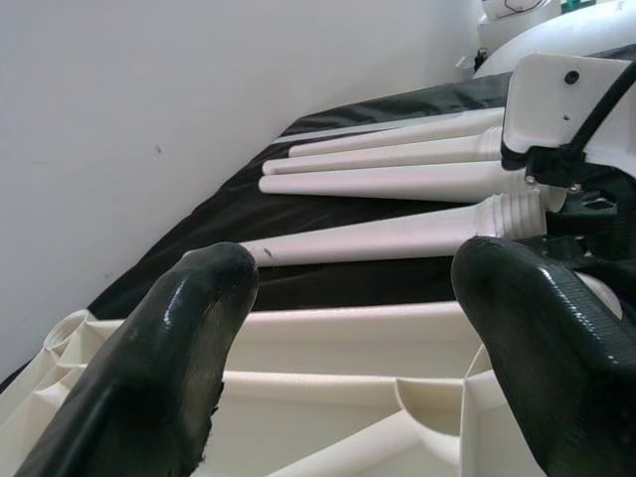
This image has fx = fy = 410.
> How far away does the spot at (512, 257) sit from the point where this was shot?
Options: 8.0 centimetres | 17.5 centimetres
8.0 centimetres
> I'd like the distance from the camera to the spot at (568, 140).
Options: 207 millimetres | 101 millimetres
207 millimetres
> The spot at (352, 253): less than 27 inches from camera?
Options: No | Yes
Yes
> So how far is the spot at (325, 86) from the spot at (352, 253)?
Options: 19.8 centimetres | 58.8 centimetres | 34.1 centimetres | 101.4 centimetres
58.8 centimetres
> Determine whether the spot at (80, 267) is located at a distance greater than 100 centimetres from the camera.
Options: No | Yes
No
